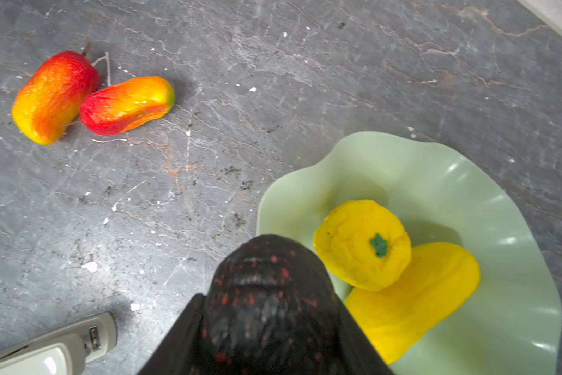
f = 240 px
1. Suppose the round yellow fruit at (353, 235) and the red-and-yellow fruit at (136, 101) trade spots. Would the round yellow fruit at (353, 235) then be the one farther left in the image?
Yes.
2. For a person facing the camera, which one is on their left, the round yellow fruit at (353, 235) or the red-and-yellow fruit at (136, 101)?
The round yellow fruit.
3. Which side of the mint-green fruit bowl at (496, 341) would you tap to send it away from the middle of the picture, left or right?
Left.
